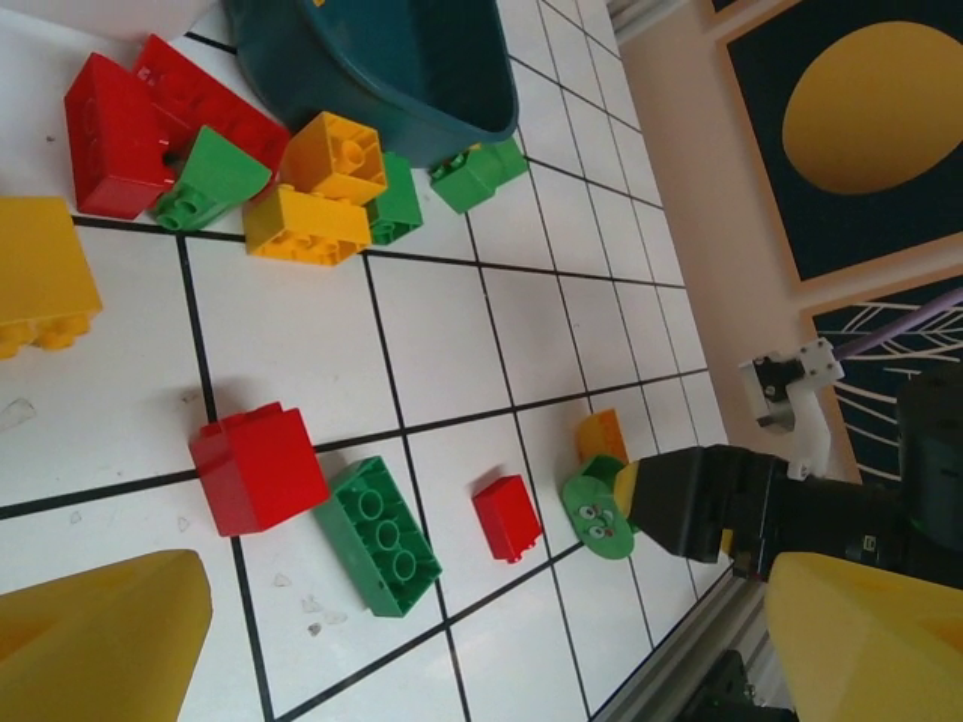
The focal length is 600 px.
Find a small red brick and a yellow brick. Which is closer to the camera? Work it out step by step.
Small red brick: at (507, 515), depth ≈ 33.6 cm
Yellow brick: at (30, 286), depth ≈ 17.4 cm
Comparison: 17.4 < 33.6
Closer: yellow brick
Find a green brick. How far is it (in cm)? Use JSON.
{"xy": [375, 534], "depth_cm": 25.6}
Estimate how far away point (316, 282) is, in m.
0.295
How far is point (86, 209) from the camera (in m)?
0.218
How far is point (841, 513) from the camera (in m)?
0.290
